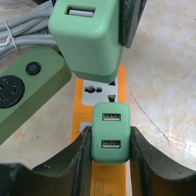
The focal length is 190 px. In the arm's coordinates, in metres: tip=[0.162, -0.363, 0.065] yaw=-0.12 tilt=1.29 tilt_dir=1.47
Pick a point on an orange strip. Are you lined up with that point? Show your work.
Orange strip: pixel (111, 186)
Spot straight below the gripper: (111, 131)
Error right in the image ~ -0.001 m
Error up in the image ~ -0.039 m
Image right, in the arm's axes = (cos(yaw), sin(yaw)) = (cos(-0.12), sin(-0.12)) = (0.993, -0.120)
Image up, in the arm's axes = (-sin(yaw), cos(yaw)) = (0.120, 0.993)
Move = error right * image right + error up * image up = -0.001 * (0.993, -0.120) + (-0.039) * (0.120, 0.993) = (-0.006, -0.039) m
New position = tip + move = (0.162, -0.363) + (-0.006, -0.039) = (0.156, -0.402) m
Length of the move = sqrt((-0.006)**2 + (-0.039)**2) = 0.039 m
Lined up (within 0.02 m)? 0.039 >= 0.02, so no
